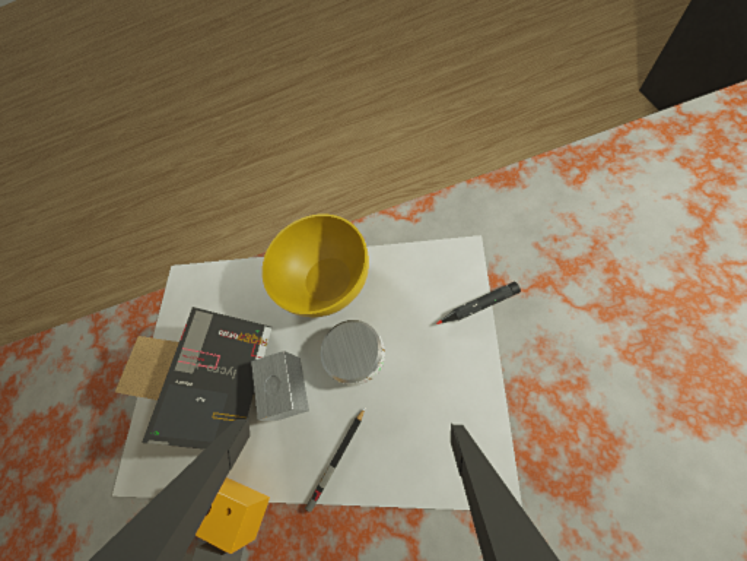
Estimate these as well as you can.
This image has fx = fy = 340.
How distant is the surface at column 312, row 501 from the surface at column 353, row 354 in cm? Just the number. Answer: 18.2
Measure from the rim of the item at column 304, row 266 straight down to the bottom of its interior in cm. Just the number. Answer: 6.5
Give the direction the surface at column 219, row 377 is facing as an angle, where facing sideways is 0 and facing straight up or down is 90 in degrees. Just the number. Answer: 51
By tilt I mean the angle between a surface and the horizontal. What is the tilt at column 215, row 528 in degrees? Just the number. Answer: 0
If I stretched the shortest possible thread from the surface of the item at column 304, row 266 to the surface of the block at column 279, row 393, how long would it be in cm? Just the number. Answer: 5.0
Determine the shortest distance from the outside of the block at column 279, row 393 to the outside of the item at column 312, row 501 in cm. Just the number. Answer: 6.2
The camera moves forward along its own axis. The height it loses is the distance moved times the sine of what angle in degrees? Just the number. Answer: 64
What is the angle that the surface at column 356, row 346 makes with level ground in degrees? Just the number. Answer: 0
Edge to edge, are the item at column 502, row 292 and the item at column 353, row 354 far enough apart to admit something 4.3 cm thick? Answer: yes
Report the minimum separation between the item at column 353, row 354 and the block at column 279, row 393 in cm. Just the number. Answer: 3.9
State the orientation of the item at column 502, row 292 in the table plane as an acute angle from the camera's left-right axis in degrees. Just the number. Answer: 22
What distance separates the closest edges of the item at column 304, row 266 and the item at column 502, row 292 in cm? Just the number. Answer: 11.3
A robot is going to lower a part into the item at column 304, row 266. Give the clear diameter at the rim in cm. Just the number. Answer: 14.9
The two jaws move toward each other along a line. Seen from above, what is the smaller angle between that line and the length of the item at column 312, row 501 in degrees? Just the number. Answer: 60
